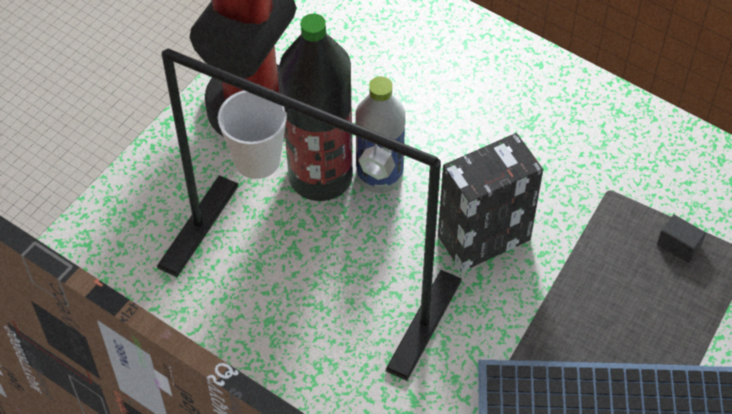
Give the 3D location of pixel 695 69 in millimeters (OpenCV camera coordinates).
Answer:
(499, -209, 2133)

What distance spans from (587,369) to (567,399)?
0.162 ft

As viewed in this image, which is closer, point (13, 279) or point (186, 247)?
point (13, 279)

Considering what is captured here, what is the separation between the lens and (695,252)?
1824 millimetres

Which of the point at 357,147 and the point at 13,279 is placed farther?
the point at 357,147

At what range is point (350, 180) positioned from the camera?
1.893 m

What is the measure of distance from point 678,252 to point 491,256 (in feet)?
0.793

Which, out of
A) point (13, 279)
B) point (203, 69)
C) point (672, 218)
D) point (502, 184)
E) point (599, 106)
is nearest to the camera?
point (13, 279)

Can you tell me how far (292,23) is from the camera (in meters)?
2.061

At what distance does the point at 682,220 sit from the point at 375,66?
0.490 metres

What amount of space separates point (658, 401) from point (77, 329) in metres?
0.760

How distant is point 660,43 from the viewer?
2.138 metres

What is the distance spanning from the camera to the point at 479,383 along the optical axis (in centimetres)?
172.4

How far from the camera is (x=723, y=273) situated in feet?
5.984

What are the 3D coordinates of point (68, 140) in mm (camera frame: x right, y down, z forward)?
(-579, -130, 2741)

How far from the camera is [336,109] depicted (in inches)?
68.19

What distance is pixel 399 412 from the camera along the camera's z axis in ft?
5.630
